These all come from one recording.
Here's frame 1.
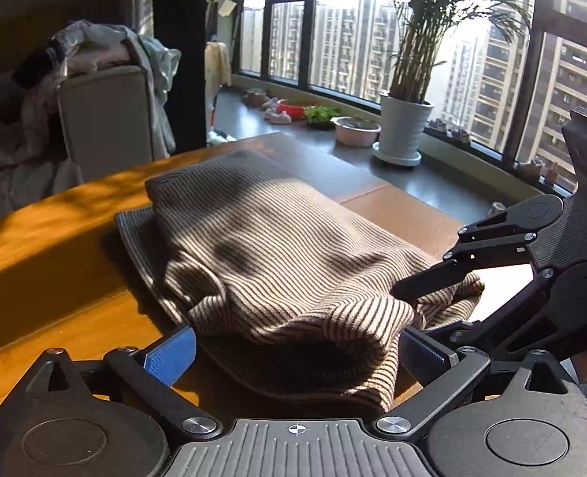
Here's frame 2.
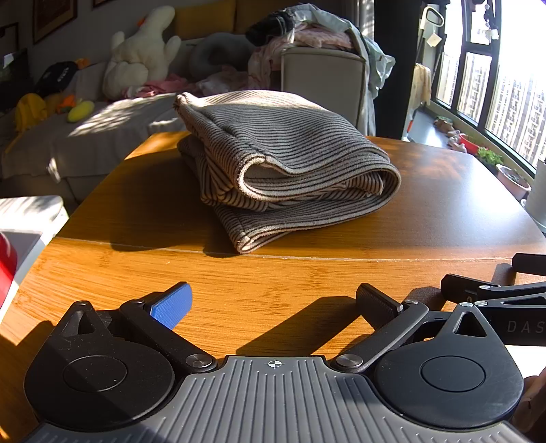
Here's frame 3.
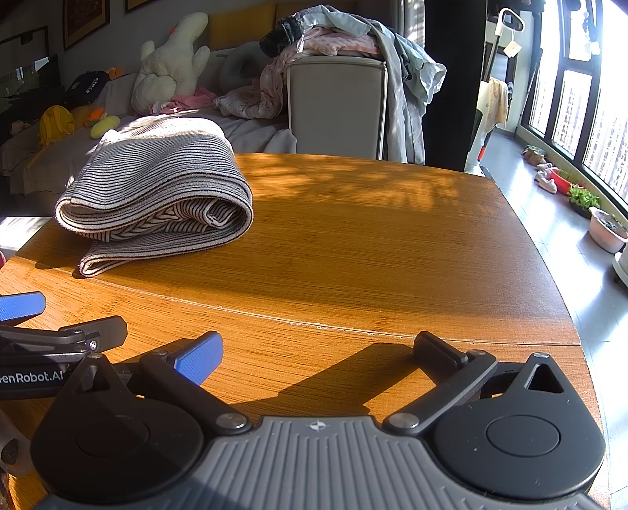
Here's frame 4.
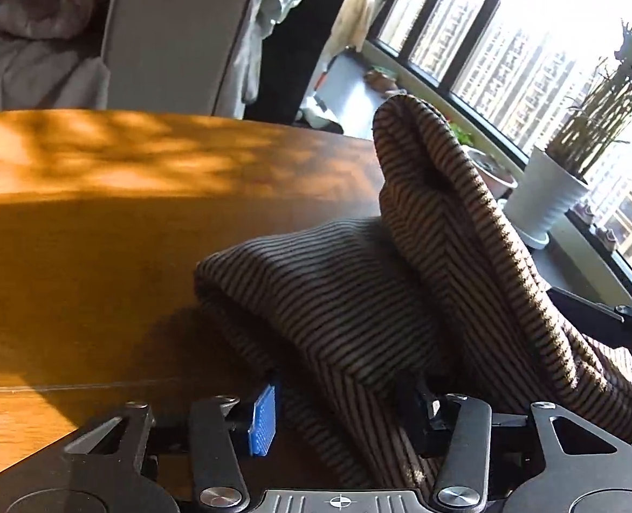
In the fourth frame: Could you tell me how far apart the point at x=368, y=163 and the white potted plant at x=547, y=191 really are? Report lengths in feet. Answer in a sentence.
The direct distance between the point at x=368, y=163 and the white potted plant at x=547, y=191 works out to 4.9 ft.
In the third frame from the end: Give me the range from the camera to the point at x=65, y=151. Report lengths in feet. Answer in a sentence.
The camera sees the point at x=65, y=151 at a depth of 2.7 ft.
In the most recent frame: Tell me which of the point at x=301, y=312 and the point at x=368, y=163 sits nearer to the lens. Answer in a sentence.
Measured from the camera, the closer of the point at x=301, y=312 and the point at x=368, y=163 is the point at x=301, y=312.
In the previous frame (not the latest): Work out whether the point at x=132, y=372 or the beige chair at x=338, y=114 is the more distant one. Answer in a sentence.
Of the point at x=132, y=372 and the beige chair at x=338, y=114, the one sitting further away is the beige chair at x=338, y=114.
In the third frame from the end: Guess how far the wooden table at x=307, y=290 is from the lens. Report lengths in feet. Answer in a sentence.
The distance between the lens and the wooden table at x=307, y=290 is 0.5 ft.
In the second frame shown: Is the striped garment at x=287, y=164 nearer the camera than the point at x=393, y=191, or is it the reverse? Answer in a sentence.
Of the two, the striped garment at x=287, y=164 and the point at x=393, y=191, the one nearest the camera is the striped garment at x=287, y=164.
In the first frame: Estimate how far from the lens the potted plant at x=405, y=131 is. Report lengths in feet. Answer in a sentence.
The potted plant at x=405, y=131 sits 5.9 ft from the camera.
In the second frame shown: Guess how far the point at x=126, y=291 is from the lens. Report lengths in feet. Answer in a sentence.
The photo places the point at x=126, y=291 at a depth of 0.5 ft.
